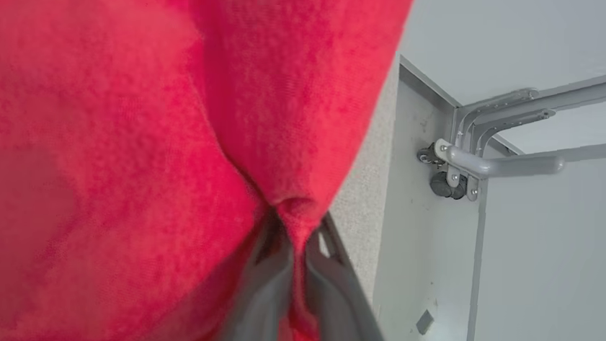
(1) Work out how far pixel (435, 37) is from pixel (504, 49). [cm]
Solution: roughly 13.1 centimeters
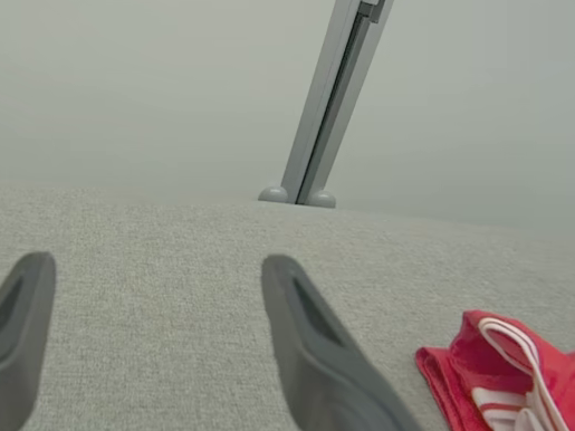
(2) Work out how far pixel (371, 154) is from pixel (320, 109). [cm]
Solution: roughly 10.1 centimeters
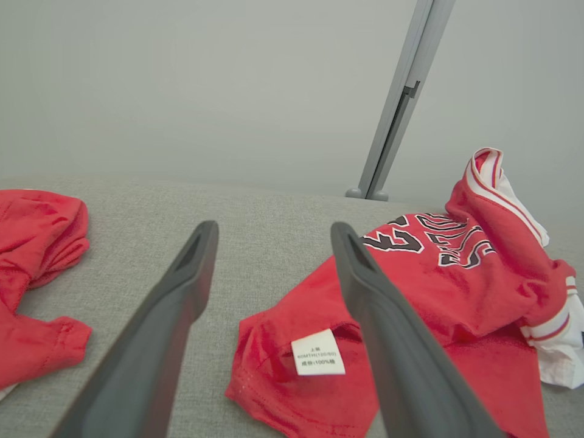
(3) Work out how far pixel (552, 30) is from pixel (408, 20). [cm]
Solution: roughly 29.8 centimeters
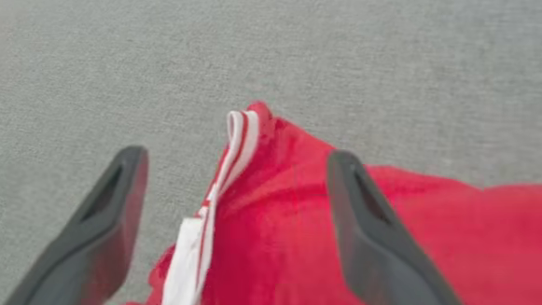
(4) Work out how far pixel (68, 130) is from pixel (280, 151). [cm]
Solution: roughly 16.9 centimeters
